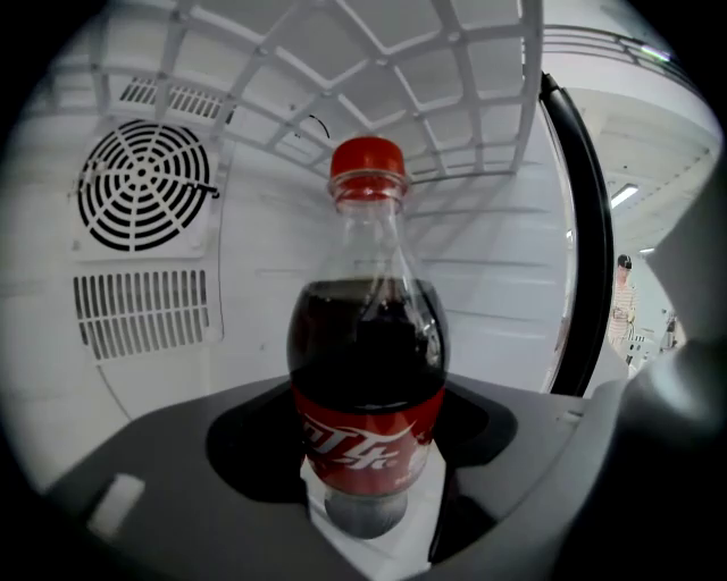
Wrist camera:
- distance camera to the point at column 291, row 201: 130 millimetres
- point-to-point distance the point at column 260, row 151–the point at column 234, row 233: 70 millimetres
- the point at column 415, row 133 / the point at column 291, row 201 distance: 134 millimetres
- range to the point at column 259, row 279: 116 millimetres
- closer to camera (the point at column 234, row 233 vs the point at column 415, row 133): the point at column 234, row 233
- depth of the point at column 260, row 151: 100 millimetres
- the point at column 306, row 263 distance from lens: 148 millimetres
